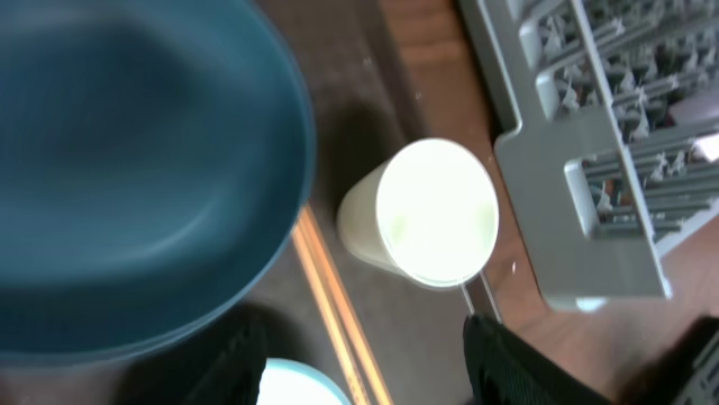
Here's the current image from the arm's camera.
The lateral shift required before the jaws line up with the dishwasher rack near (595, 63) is 15.4 cm right.
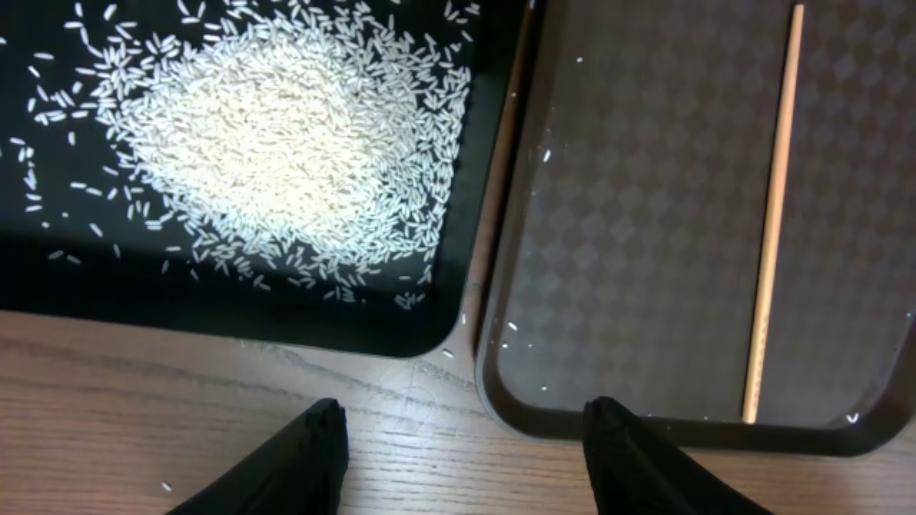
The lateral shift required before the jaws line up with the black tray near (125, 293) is 15.4 cm left.
